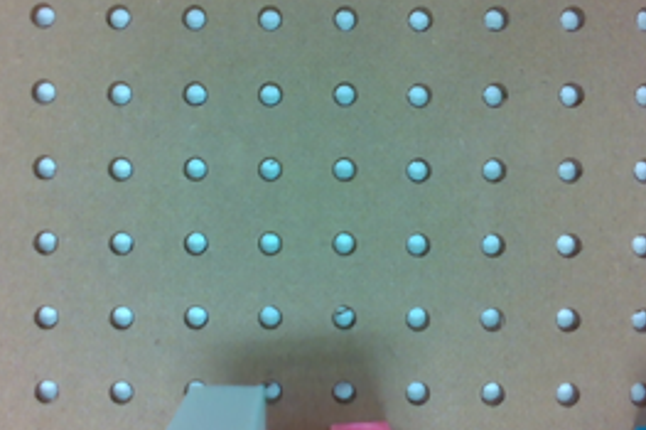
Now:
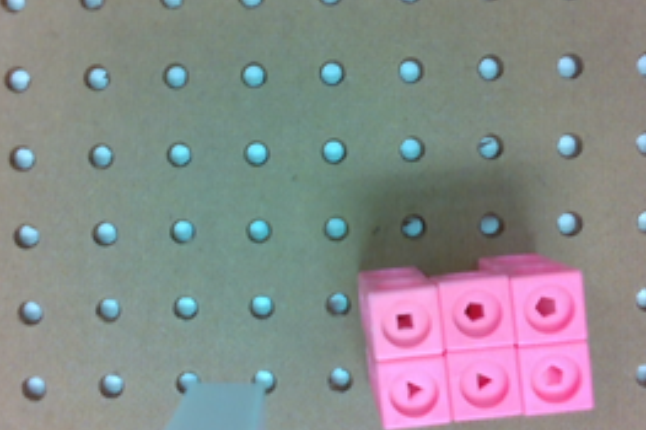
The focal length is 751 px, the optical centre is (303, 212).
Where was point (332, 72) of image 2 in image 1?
[197, 241]
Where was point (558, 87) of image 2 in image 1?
[407, 263]
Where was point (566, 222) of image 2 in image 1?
[415, 390]
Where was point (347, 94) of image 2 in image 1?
[209, 264]
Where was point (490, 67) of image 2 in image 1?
[345, 242]
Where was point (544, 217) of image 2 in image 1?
[393, 386]
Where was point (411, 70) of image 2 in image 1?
[271, 242]
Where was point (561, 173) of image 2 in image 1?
[410, 344]
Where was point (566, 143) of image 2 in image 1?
[416, 315]
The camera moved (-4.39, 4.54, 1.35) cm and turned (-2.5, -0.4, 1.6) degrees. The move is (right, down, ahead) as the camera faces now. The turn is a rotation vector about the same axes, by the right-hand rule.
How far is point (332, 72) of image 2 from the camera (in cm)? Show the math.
In image 1: (197, 241)
Lens distortion: small
Without the rotation = (197, 241) rotated by (2.5, 0.4, -1.6) degrees = (203, 211)
Parallax in y = 211 - 72 = 139 px
Pixels from centre = 211 - 212 = -1 px
Depth = (focal length · move down - pixels from centre · move ahead) / parallax = (751 · 4.54 - (-1) · 1.35) / 139 = (3409.54 - (-1.35)) / 139 = 3410.89 / 139 = 24.5 cm
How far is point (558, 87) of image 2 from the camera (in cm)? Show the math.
In image 1: (407, 263)
Lens distortion: small
Without the rotation = (407, 263) rotated by (2.5, 0.4, -1.6) degrees = (413, 227)
Parallax in x = 413 - 558 = -145 px
Pixels from centre = 413 - 303 = 110 px
Depth = (focal length · move right - pixels from centre · move ahead) / parallax = (751 · (-4.39) - 110 · 1.35) / (-145) = (-3296.89 - 148.5) / (-145) = -3445.39 / (-145) = 23.8 cm
